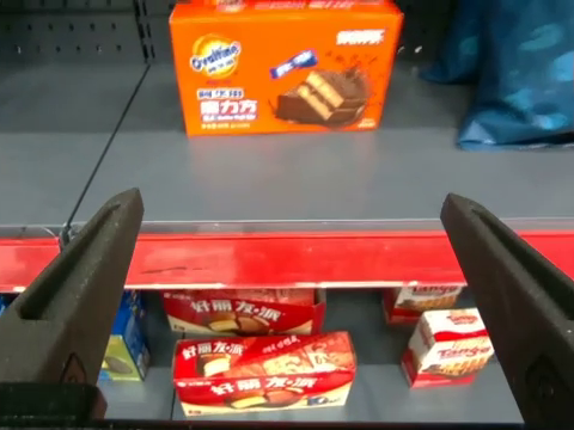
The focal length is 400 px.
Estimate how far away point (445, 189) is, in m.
0.30
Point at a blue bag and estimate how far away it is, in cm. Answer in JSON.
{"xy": [565, 81], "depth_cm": 30.0}
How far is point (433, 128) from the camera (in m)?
0.37
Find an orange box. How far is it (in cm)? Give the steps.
Position in the image: (284, 61)
Opposite edges: (176, 68), (392, 61)
Size in the image = sqrt((392 - 176)**2 + (68 - 61)**2) = 216 px
Real size ~ 17.6 cm
Distance = focal length * real size / size in the image = 400 * 17.6 / 216 = 32.6 cm
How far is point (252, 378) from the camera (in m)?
0.49
